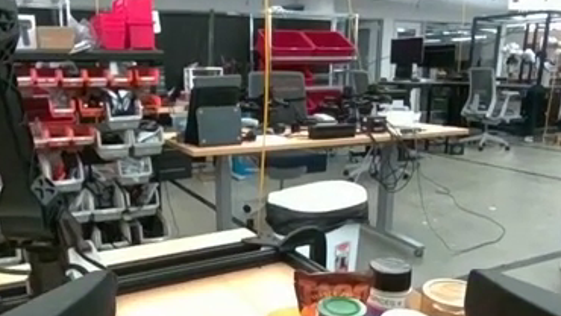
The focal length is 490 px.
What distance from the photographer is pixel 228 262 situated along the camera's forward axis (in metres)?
0.778

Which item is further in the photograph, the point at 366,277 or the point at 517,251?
the point at 517,251

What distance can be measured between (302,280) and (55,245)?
13.74 inches

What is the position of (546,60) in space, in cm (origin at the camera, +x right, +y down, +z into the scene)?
(285.4, -103.4, 564.5)

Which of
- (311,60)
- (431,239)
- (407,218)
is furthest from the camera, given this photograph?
(311,60)

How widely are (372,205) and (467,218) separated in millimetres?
795

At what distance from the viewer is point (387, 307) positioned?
509 millimetres

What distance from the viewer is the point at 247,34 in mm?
5475

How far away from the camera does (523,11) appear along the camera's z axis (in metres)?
5.691

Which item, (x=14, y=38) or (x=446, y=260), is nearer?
(x=14, y=38)

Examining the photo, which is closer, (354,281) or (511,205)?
(354,281)

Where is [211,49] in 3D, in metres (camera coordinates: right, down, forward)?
(-0.732, -1.121, 5.236)

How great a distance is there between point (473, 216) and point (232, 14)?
3.222m

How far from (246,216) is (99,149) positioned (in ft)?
4.456

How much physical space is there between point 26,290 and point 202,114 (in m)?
1.783

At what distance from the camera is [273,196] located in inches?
84.28

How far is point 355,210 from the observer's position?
6.714 ft

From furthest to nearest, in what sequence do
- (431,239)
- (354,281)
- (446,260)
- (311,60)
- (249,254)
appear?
(311,60), (431,239), (446,260), (249,254), (354,281)

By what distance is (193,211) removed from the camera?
3.603 meters

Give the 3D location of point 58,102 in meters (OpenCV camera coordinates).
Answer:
(-0.988, -0.245, 2.145)

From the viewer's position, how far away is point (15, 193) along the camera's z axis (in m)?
0.578

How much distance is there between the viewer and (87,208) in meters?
2.210

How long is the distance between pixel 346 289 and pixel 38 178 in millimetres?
397
